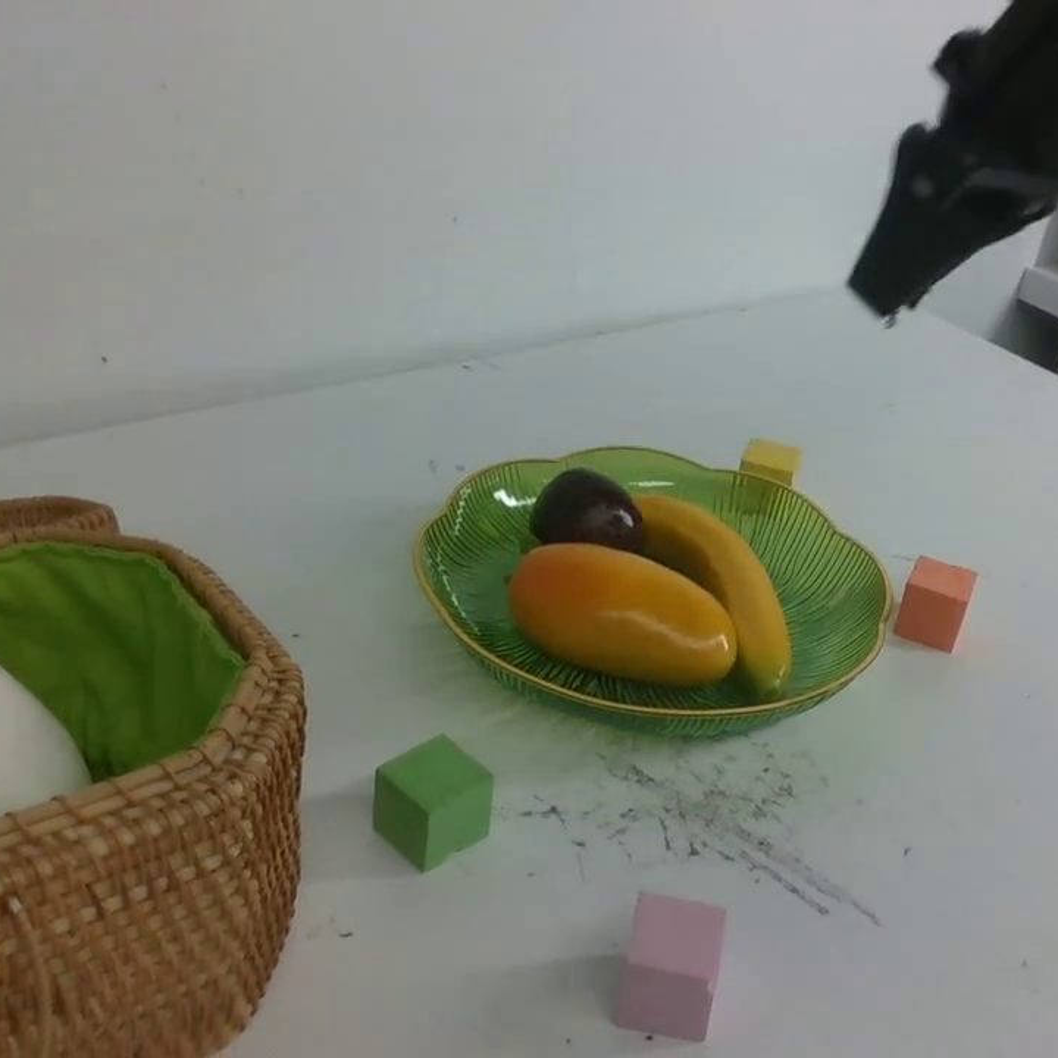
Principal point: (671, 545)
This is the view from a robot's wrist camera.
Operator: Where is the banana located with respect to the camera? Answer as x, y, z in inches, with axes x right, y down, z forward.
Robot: 0.4, 0.0, 27.5
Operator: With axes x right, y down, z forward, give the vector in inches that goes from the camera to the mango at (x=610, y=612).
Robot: -1.2, 1.3, 24.8
